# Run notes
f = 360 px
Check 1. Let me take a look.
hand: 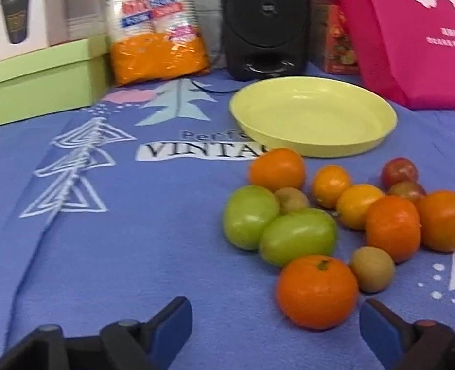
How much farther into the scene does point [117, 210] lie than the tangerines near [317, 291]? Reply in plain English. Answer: Depth-wise, point [117, 210] exceeds the tangerines near [317, 291] by 10.9 centimeters.
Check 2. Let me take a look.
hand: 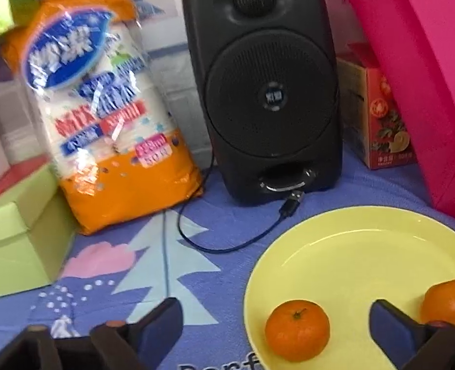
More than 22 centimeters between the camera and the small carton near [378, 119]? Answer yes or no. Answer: yes
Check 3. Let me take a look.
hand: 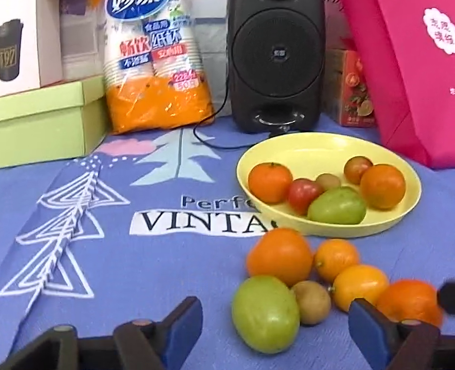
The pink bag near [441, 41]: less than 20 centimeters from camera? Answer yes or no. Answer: no
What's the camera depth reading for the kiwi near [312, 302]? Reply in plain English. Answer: The camera's distance to the kiwi near [312, 302] comes out to 20.0 centimeters.
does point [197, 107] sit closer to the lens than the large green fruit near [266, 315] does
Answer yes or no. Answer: no
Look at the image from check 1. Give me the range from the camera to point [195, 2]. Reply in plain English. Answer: Point [195, 2] appears at a camera distance of 57.4 centimeters.
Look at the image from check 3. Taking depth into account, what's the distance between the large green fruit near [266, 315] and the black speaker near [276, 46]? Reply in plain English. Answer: The distance separating the large green fruit near [266, 315] and the black speaker near [276, 46] is roughly 36.2 centimeters.
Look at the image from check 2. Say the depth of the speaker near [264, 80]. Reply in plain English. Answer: The speaker near [264, 80] sits 30.6 centimeters from the camera.
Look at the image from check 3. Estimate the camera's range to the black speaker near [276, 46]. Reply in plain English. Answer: The range from the camera to the black speaker near [276, 46] is 44.2 centimeters.
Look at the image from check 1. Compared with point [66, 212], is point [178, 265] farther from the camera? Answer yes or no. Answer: no
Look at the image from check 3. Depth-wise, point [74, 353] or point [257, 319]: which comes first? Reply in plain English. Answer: For point [74, 353] versus point [257, 319], closer to the camera is point [74, 353].
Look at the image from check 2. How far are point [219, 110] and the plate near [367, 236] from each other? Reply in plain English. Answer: The actual distance between point [219, 110] and the plate near [367, 236] is close to 17.0 centimeters.
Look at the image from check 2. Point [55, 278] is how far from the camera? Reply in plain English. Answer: The estimated depth of point [55, 278] from the camera is 32.9 centimeters.
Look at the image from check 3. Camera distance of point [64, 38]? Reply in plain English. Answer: Along the camera's viewing axis, point [64, 38] is 51.9 centimeters out.
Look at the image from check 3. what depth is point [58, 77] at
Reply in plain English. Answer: Relative to the camera, point [58, 77] sits at a depth of 50.5 centimeters.
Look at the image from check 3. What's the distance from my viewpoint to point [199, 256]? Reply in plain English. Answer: The distance between the lens and point [199, 256] is 26.4 centimeters.
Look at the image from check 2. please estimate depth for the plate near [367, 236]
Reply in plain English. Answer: From the lens, the plate near [367, 236] is about 29.2 centimeters away.
